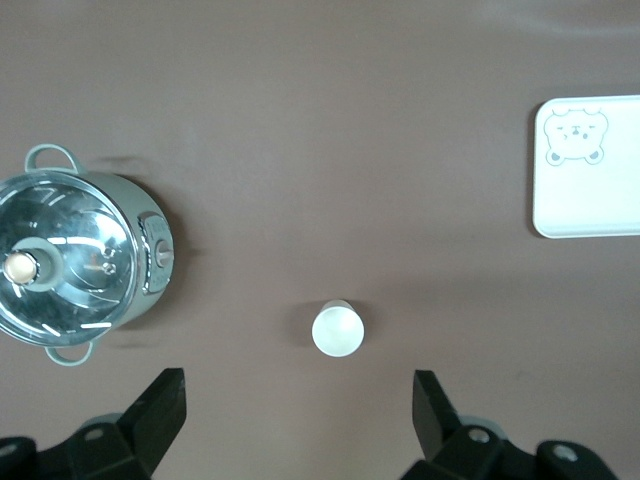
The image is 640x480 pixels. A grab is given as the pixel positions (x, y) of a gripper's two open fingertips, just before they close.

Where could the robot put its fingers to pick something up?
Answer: [[309, 327], [366, 323]]

